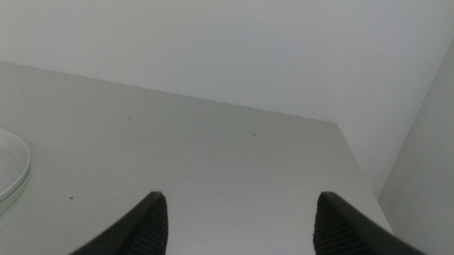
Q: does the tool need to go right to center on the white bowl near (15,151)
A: Nope.
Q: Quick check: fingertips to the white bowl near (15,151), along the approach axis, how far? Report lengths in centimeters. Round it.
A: Roughly 24 cm.
